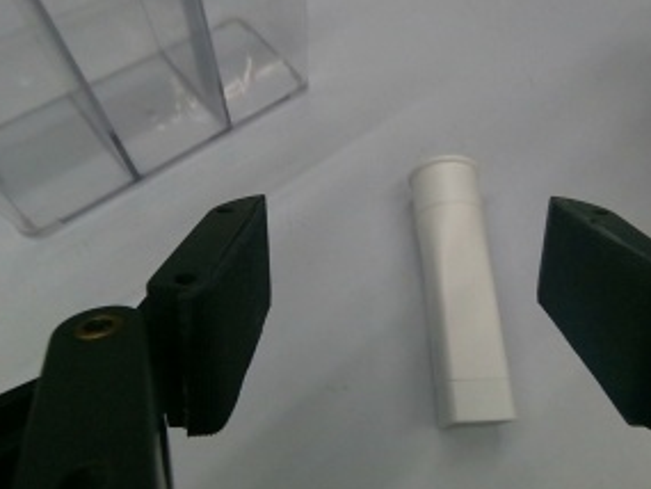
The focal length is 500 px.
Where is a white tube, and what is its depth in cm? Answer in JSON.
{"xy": [473, 391], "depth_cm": 14.4}
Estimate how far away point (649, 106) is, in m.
0.234
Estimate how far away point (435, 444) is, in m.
0.154
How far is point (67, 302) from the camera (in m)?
0.166
